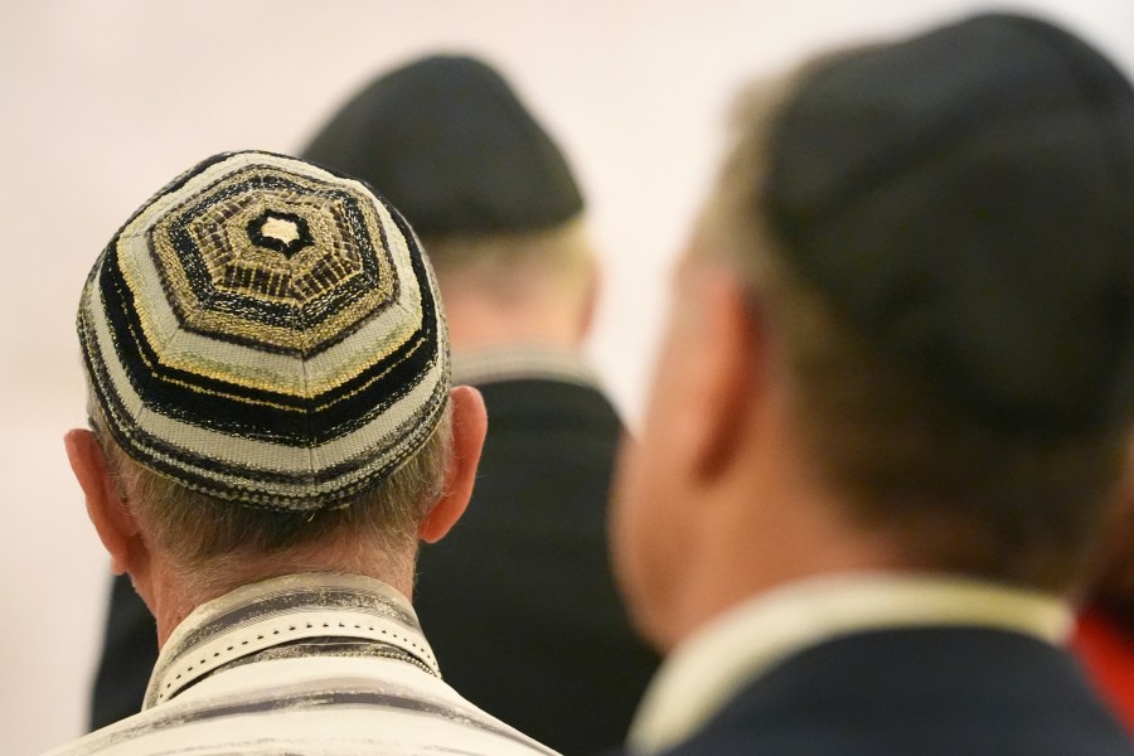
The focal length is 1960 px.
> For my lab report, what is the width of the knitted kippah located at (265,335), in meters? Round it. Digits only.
0.16
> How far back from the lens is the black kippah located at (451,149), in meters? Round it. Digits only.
1.30
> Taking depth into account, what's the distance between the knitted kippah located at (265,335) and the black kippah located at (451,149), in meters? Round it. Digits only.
0.47
